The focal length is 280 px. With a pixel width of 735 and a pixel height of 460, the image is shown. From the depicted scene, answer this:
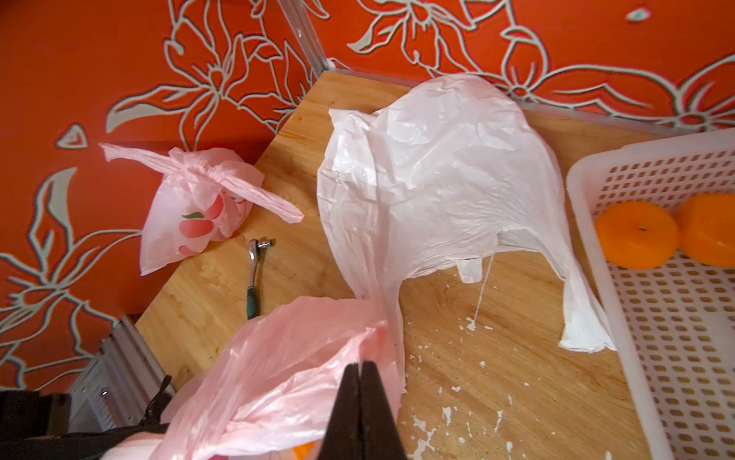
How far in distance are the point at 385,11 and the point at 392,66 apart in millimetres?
115

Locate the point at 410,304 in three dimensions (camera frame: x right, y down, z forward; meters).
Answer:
(0.064, 0.104, 0.429)

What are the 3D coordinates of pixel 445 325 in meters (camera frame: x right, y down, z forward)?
(0.110, 0.126, 0.402)

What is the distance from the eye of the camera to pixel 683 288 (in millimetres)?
336

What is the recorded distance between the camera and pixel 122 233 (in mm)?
542

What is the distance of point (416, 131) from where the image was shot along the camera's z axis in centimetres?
50.0

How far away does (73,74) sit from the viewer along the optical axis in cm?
41.0

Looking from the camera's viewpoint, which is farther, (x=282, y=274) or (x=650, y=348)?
(x=282, y=274)

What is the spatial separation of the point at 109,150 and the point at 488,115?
2.086 feet

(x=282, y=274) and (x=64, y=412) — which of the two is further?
(x=282, y=274)

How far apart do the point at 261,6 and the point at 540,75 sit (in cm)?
58.4

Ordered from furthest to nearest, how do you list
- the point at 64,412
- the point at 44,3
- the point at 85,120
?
the point at 85,120
the point at 44,3
the point at 64,412

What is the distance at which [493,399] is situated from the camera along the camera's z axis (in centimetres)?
35.3

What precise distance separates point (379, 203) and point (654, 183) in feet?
1.175

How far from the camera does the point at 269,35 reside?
0.632 meters

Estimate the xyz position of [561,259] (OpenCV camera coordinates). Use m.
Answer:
(0.253, 0.036, 0.371)

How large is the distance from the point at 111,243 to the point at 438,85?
68.3 cm

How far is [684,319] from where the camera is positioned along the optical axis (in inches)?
12.80

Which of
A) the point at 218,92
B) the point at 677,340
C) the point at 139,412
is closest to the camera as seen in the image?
the point at 677,340

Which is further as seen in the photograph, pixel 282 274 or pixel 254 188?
pixel 282 274

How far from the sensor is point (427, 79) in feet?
1.997

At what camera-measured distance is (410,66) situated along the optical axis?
0.606m

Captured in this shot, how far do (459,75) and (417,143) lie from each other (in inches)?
5.87
